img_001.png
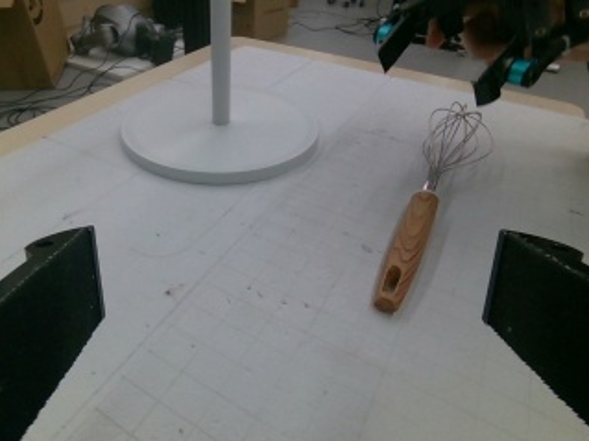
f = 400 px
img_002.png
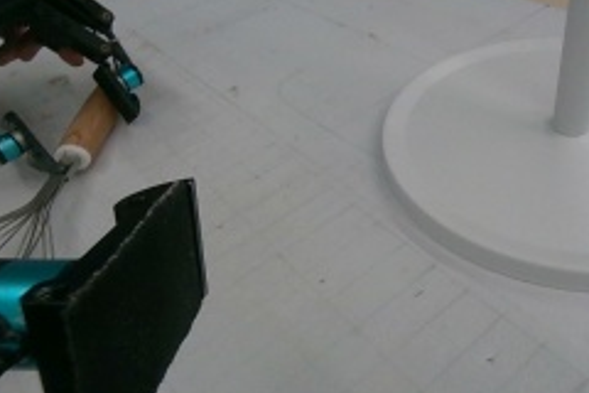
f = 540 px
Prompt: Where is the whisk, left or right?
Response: left

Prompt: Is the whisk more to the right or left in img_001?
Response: right

